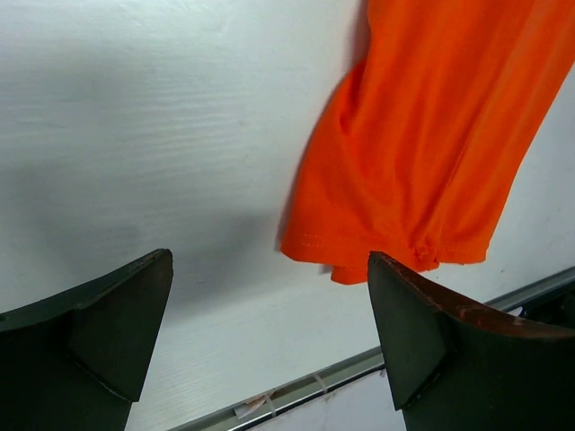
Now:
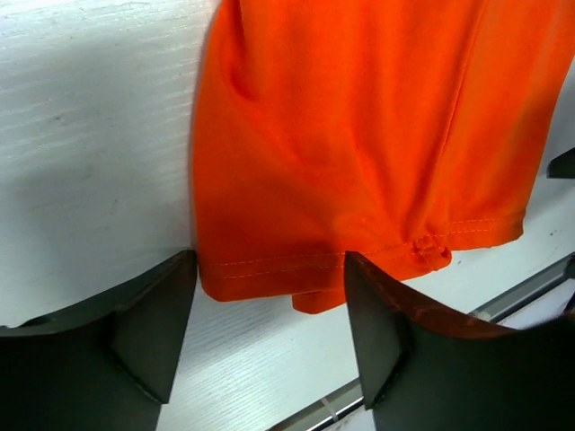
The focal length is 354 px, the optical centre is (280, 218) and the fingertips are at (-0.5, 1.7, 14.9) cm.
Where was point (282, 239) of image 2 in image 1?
[339, 227]
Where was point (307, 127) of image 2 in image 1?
[373, 157]
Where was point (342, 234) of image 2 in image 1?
[375, 232]
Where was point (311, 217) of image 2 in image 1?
[360, 216]
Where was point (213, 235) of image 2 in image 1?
[300, 215]
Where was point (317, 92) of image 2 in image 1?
[383, 137]
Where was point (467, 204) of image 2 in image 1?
[453, 230]
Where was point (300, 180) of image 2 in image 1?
[360, 189]
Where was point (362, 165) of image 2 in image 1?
[395, 188]
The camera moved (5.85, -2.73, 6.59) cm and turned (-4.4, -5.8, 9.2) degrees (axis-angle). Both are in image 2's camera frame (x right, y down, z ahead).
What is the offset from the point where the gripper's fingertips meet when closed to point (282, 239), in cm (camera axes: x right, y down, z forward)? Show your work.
Same point in image 1: (339, 227)
Lens distortion: small
With the camera's turn undone = (339, 227) rotated by (4.4, 5.8, -9.2) degrees = (375, 187)
Shift in x = 375 - 282 = 93 px
Pixels from centre = 375 - 280 = 95 px
Depth = (focal length * move right - pixels from centre * move ahead) / shift = (354 * 5.85 - 95 * 6.59) / 93 = (2070.9 - 626.05) / 93 = 1444.85 / 93 = 15.5 cm
Right of the camera = (x - centre x) * depth / focal length = (282 - 280) * 15.5 / 354 = 0.1 cm
Down from the camera = (y - centre y) * depth / focal length = (239 - 218) * 15.5 / 354 = 0.9 cm
From the fingertips = (right, down, depth) - fingertips = (0.1, 0.9, 15.5) - (-0.5, 1.7, 14.9) = (0.6, -0.8, 0.6) cm
Between the fingers? maybe
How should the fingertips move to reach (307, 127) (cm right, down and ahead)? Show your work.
Same point in image 1: (373, 157)
Lens distortion: small
With the camera's turn undone = (373, 157) rotated by (4.4, 5.8, -9.2) degrees = (401, 108)
Shift in x = 401 - 307 = 94 px
Pixels from centre = 401 - 280 = 121 px
Depth = (focal length * move right - pixels from centre * move ahead) / shift = (354 * 5.85 - 121 * 6.59) / 94 = (2070.9 - 797.39) / 94 = 1273.51 / 94 = 13.5 cm
Right of the camera = (x - centre x) * depth / focal length = (307 - 280) * 13.5 / 354 = 1.0 cm
Down from the camera = (y - centre y) * depth / focal length = (127 - 218) * 13.5 / 354 = -3.5 cm
From the fingertips = (right, down, depth) - fingertips = (1.0, -3.5, 13.5) - (-0.5, 1.7, 14.9) = (1.5, -5.2, -1.4) cm
Between the fingers? no
